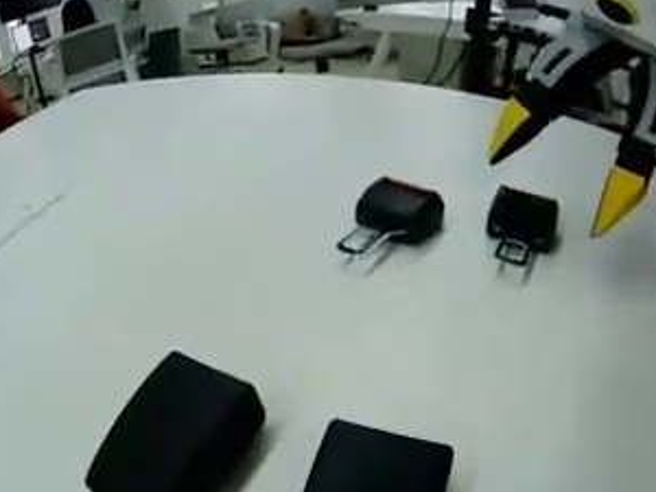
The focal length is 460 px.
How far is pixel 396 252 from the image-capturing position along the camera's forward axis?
0.972ft

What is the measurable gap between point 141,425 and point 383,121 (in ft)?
1.388

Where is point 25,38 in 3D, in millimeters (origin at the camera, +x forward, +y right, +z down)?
(2820, -2267, -1810)

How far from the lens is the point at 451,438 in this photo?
18.3 centimetres

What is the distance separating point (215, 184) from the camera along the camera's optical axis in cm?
39.2

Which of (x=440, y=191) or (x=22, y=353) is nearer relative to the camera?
(x=22, y=353)

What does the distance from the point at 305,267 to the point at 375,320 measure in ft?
0.206

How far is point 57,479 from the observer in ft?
0.557

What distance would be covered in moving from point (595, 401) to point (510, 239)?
0.429 ft

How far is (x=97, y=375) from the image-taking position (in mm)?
222

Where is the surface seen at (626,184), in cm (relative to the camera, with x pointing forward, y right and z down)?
(24.2, 17.9, -4.9)

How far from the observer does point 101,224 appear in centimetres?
35.8

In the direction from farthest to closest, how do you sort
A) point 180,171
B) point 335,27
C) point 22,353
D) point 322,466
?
point 335,27 → point 180,171 → point 22,353 → point 322,466

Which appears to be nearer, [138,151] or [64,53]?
[138,151]

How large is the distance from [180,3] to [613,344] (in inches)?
174.05

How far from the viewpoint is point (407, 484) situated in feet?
0.446

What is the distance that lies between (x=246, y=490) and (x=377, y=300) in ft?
0.428

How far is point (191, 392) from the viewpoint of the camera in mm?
175

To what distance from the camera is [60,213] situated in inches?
15.35

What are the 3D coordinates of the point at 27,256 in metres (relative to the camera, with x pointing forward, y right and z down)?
(0.334, -0.251, -0.006)

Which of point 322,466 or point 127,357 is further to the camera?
point 127,357

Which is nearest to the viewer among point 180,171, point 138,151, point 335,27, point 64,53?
point 180,171

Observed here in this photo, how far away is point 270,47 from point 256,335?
2.423 metres
